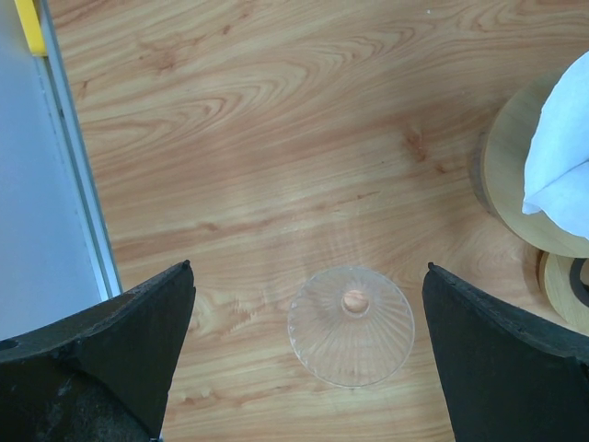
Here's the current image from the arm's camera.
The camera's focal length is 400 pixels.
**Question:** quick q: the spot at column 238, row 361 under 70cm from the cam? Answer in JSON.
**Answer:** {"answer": true}

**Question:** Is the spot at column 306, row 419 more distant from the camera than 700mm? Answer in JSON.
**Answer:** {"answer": false}

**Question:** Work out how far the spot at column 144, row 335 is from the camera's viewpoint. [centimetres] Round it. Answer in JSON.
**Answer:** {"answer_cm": 11}

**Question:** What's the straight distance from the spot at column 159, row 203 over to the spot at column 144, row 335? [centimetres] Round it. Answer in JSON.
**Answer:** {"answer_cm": 32}

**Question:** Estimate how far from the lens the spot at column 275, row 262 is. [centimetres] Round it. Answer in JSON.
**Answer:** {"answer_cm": 39}

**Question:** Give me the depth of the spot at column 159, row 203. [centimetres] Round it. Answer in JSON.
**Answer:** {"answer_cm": 41}

